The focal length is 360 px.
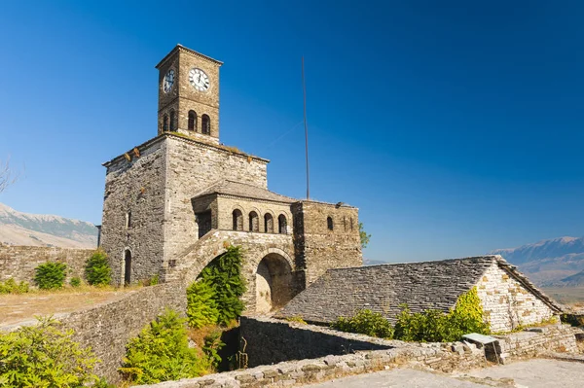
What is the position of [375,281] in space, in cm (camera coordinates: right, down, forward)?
(455, 479, 1983)

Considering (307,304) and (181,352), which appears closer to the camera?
(181,352)

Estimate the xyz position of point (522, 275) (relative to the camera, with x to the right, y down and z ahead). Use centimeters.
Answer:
(1066, 379, 1680)

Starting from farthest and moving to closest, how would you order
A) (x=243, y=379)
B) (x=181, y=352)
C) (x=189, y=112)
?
(x=189, y=112) → (x=181, y=352) → (x=243, y=379)

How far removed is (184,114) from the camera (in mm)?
29078

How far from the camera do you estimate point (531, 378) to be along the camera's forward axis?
31.2ft

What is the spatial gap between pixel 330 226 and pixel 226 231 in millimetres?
9445

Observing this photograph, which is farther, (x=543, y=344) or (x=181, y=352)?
(x=181, y=352)

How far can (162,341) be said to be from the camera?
14.7 m

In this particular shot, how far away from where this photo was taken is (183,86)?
29250 mm

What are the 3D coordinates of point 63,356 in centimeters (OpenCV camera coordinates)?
(-495, 352, 786)

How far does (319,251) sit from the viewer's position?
27.7 metres

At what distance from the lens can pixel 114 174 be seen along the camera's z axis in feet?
98.1

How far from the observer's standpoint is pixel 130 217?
2739 cm

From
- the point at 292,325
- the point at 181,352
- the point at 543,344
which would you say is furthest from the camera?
the point at 292,325

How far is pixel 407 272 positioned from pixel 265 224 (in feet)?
37.5

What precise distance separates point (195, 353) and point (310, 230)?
13.4m

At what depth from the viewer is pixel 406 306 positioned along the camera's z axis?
1595cm

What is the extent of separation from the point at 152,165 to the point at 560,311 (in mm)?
25905

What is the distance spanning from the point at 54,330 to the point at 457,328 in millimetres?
12446

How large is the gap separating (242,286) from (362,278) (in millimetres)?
7615

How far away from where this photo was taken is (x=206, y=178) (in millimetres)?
27141

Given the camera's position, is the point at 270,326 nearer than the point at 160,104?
Yes
